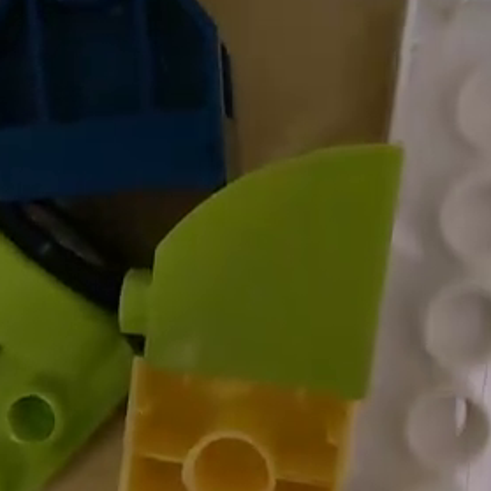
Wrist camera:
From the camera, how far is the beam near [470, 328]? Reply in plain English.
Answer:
The range from the camera to the beam near [470, 328] is 105 millimeters.
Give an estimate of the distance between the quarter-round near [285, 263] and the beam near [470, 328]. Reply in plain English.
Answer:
The quarter-round near [285, 263] and the beam near [470, 328] are 37 millimeters apart.
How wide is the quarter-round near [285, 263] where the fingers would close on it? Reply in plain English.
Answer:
To fit around the quarter-round near [285, 263], the fingers should spread 27 millimeters.
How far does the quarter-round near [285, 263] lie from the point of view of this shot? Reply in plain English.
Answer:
From the lens, the quarter-round near [285, 263] is about 87 millimeters away.
